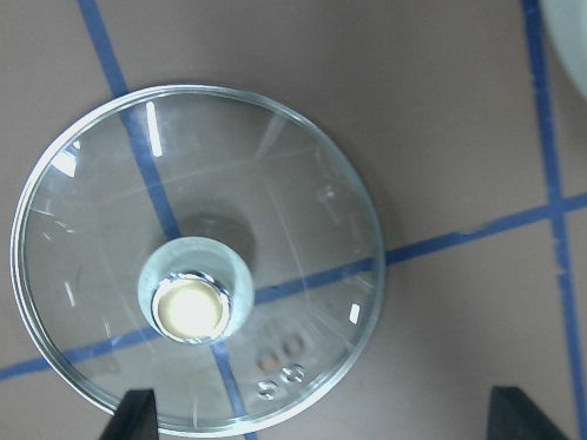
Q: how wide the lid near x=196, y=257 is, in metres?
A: Somewhere near 0.235m.
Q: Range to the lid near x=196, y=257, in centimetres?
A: Around 31.1cm.
